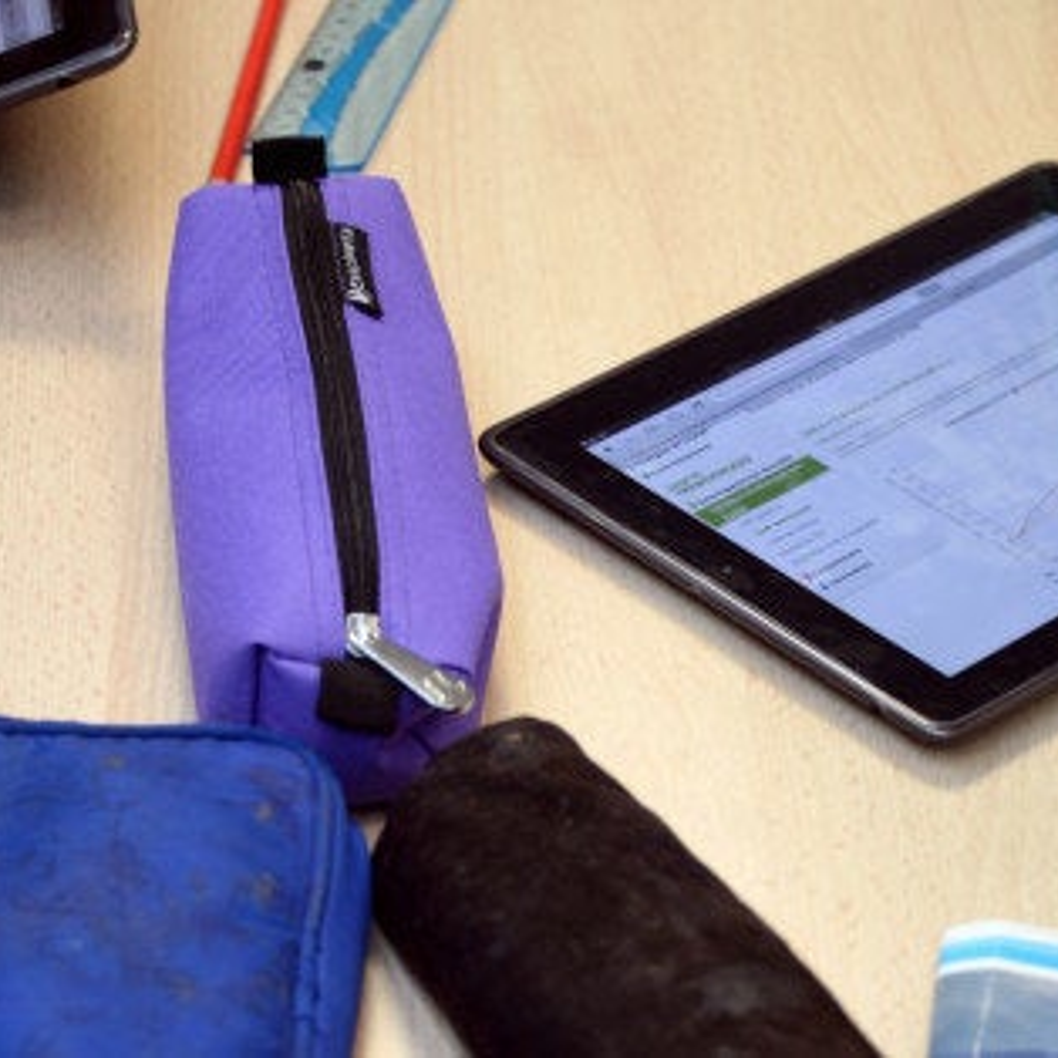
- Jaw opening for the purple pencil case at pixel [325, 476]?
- 86 mm
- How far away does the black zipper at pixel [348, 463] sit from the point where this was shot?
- 1155 mm
